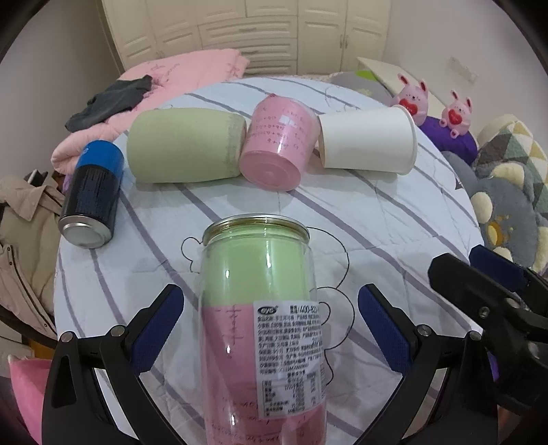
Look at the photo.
- the blue-black can range from camera: 148 millimetres
- farther of the pink blanket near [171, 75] and the white paper cup near [370, 140]: the pink blanket
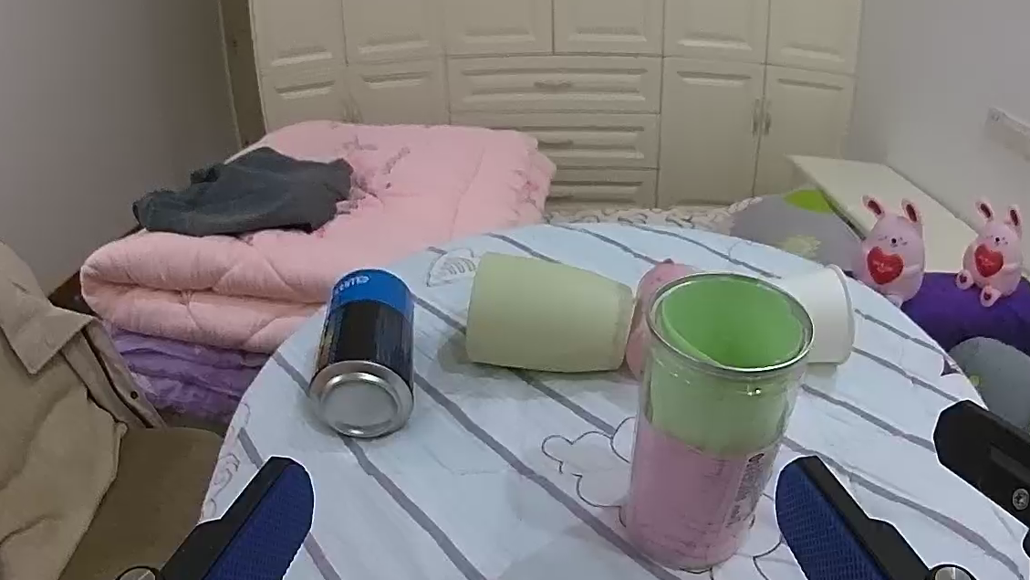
- the pale green cup range from camera: 363 millimetres
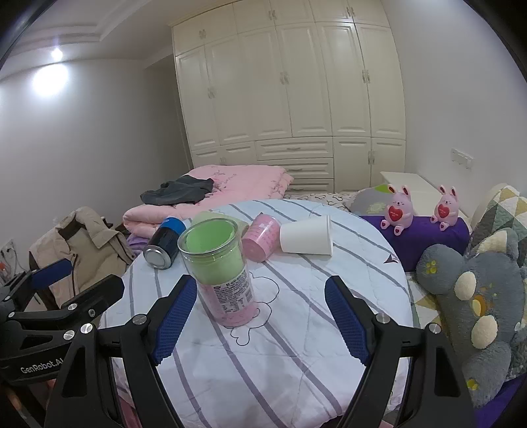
- the pink cup near [262, 240] range from camera: 342 millimetres
